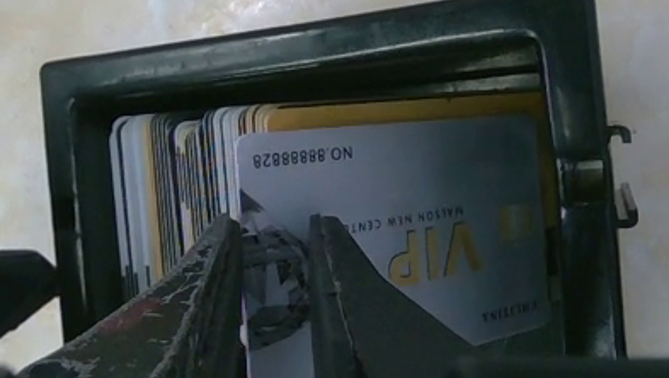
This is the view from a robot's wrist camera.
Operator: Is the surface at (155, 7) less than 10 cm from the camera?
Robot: No.
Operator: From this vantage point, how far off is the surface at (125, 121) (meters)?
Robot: 0.163 m.
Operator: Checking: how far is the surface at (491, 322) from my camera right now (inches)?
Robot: 6.5 in.
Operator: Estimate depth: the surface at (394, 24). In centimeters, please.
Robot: 13.7 cm.
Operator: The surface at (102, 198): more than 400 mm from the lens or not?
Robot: No.
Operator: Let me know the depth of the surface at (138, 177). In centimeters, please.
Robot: 16.1 cm.
